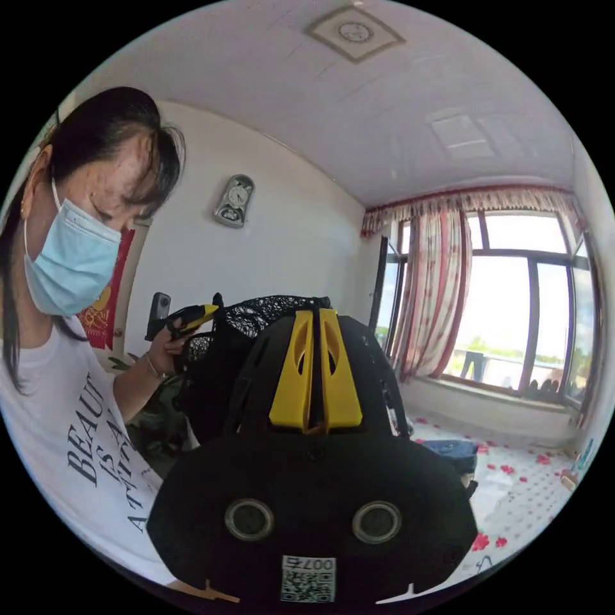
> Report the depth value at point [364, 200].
About 254 centimeters from the camera.
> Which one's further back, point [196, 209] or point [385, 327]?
My answer is point [385, 327].
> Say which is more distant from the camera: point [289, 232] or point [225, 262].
Point [289, 232] is the more distant one.
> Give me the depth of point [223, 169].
It's roughly 138 centimeters from the lens.
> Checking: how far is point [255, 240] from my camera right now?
Depth: 171 centimeters.
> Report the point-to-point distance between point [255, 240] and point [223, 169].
About 87 centimeters apart.
